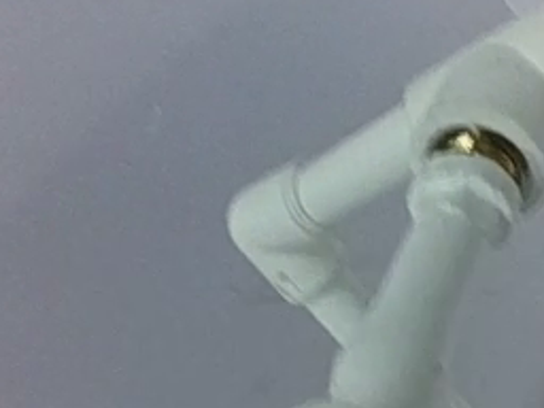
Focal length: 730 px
distance camera the spot at pixel column 54, row 264
Report lengths in inches. Just the number. 20.3
distance camera the spot at pixel column 247, row 404
Report lengths in inches. Just the number. 21.9
distance camera the spot at pixel column 474, row 379
Report lengths in inches. Just the number. 25.1
